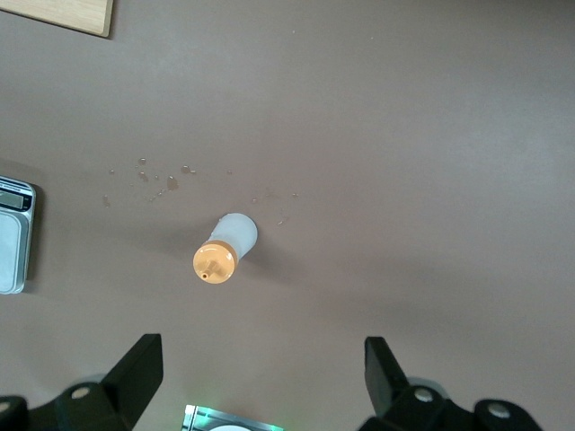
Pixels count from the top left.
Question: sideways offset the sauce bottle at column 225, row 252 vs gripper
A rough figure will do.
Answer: 67 millimetres to the left

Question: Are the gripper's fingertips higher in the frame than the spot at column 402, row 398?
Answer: yes

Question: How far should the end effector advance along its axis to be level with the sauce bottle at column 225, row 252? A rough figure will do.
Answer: 270 millimetres

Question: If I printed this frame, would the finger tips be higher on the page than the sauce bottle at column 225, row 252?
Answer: no

